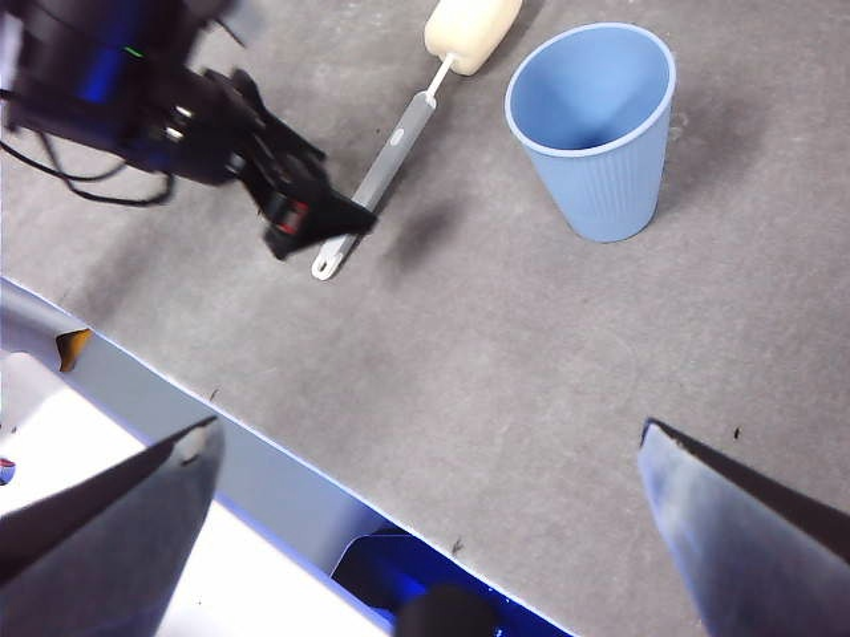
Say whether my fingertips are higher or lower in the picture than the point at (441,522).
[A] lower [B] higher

[B]

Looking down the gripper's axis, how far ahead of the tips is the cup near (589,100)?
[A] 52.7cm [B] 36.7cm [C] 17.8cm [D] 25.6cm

[D]

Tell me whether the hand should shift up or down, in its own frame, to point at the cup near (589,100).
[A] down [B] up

[B]

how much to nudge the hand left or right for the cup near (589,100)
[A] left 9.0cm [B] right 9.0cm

[B]

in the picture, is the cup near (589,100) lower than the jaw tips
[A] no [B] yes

[A]

